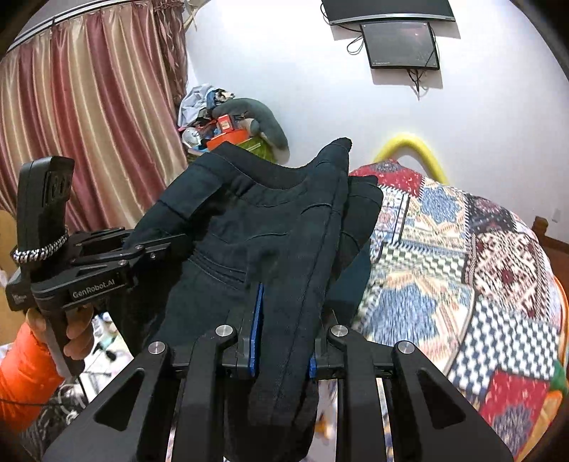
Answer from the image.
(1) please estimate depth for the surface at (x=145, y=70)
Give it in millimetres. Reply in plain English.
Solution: The surface at (x=145, y=70) is at a depth of 1141 mm.
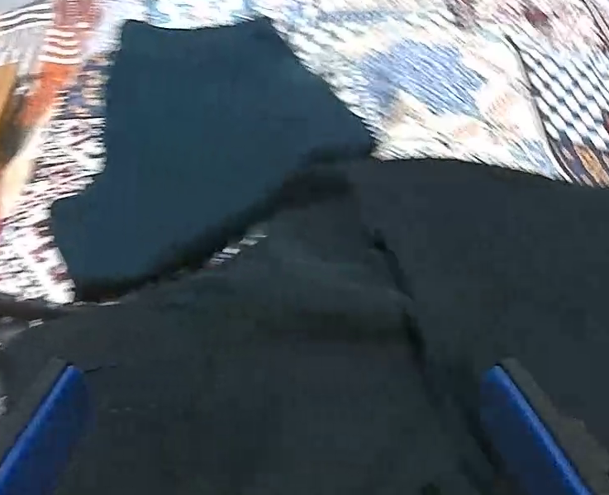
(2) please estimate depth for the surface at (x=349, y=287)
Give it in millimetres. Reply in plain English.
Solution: The surface at (x=349, y=287) is at a depth of 247 mm.
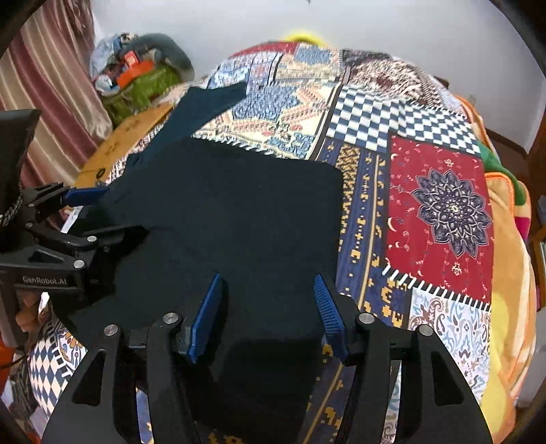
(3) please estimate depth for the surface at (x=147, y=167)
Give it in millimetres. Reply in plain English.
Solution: The surface at (x=147, y=167) is at a depth of 199 mm.
